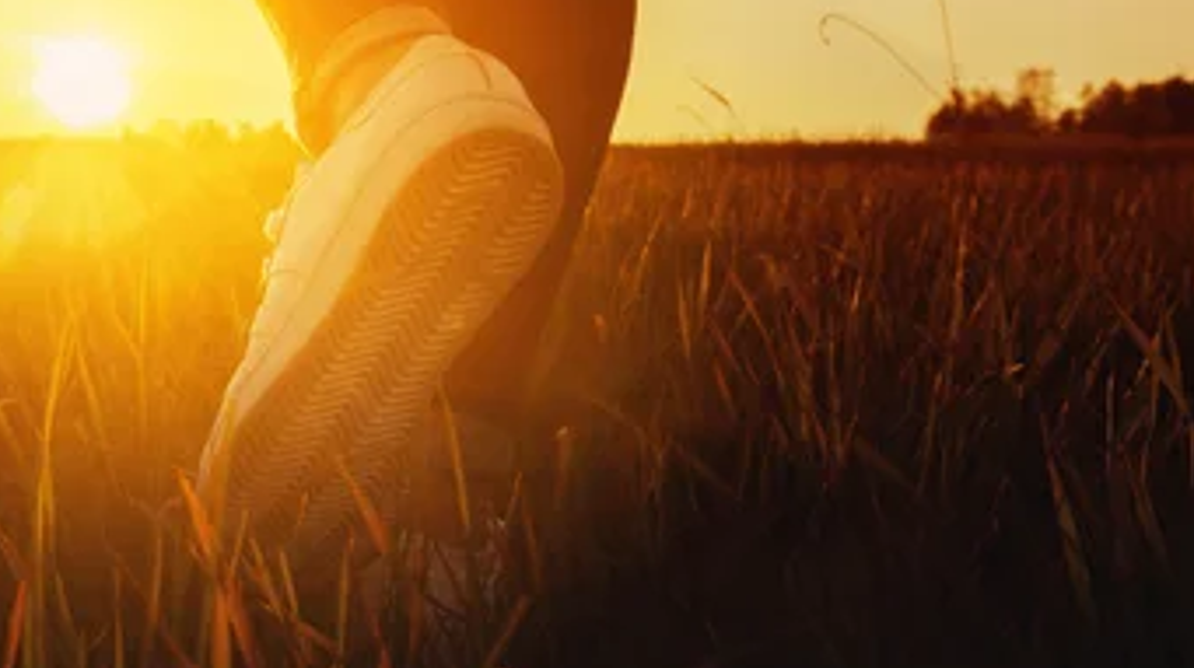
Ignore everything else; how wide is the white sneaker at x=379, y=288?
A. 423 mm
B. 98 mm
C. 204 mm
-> B. 98 mm
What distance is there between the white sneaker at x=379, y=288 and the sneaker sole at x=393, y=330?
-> 22 mm
